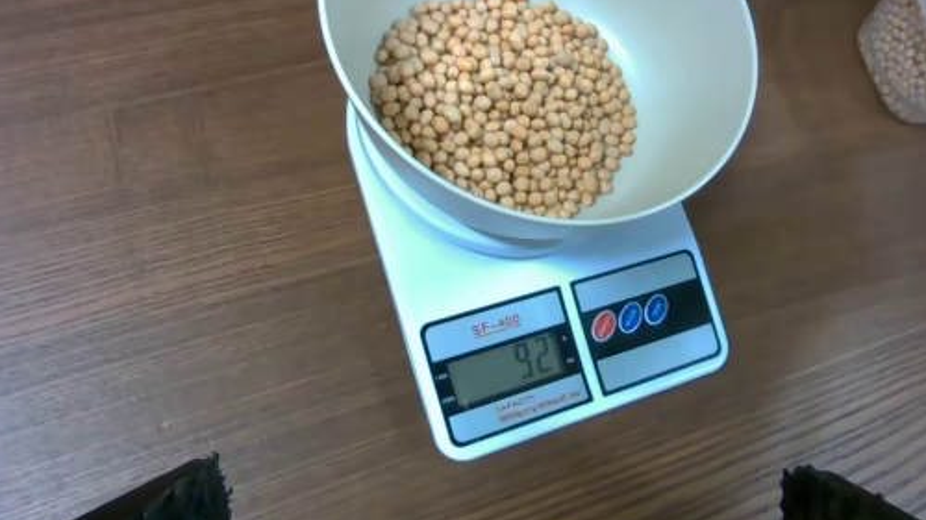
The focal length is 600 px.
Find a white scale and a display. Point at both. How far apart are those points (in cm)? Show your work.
White scale: at (558, 332), depth ≈ 27.7 cm
Display: at (515, 365), depth ≈ 26.9 cm
Difference in the image plane ≈ 2.4 cm
Depth difference = 27.7 − 26.9 = 0.8 cm
Total distance = √(difference in the image plane² + depth difference²) = √(2.4² + 0.8²) = 2.5 cm
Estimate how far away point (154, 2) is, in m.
0.293
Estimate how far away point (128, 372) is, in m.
0.249
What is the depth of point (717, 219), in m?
0.334
